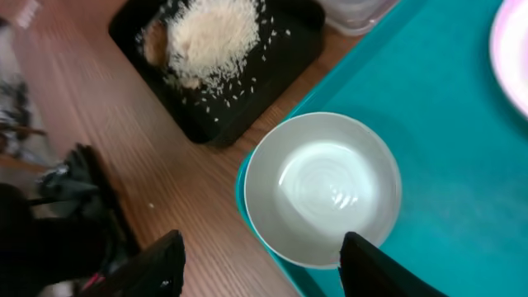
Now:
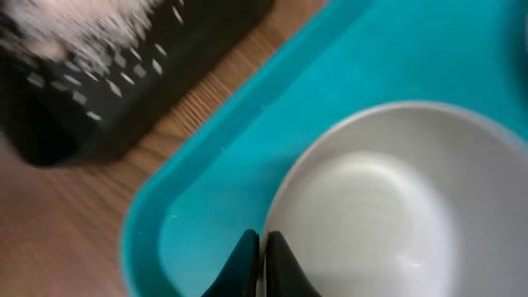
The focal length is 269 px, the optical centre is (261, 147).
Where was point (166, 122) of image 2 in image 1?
[258, 122]
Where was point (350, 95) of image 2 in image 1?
[371, 102]
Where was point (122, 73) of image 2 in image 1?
[233, 95]
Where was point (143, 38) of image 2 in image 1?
[242, 72]
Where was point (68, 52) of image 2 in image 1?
[202, 85]
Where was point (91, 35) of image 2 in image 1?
[214, 74]
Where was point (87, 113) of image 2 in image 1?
[215, 118]
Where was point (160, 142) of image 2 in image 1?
[254, 134]
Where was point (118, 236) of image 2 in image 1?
[231, 187]
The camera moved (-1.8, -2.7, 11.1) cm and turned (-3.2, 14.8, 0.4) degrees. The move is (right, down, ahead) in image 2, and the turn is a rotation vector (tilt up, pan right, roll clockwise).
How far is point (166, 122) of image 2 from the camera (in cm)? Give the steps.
Same point in image 1: (258, 122)
Lens distortion: small
With the camera's turn undone = (258, 122) rotated by (3.2, -14.8, -0.4) degrees = (186, 106)
Shift in x = 186 − 166 = 20 px
Pixels from centre = 186 − 261 = -75 px
Depth = (focal length × move right − pixels from centre × move ahead) / shift = (269 × (-1.8) − (-75) × 11.1) / 20 = (-484.2 − (-832.5)) / 20 = 348.3 / 20 = 17.4 cm
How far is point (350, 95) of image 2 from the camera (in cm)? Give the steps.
Same point in image 1: (371, 102)
Lens distortion: small
With the camera's turn undone = (371, 102) rotated by (3.2, -14.8, -0.4) degrees = (296, 89)
Shift in x = 296 − 350 = -54 px
Pixels from centre = 296 − 261 = 35 px
Depth = (focal length × move right − pixels from centre × move ahead) / shift = (269 × (-1.8) − 35 × 11.1) / (-54) = (-484.2 − 388.5) / (-54) = -872.7 / (-54) = 16.2 cm
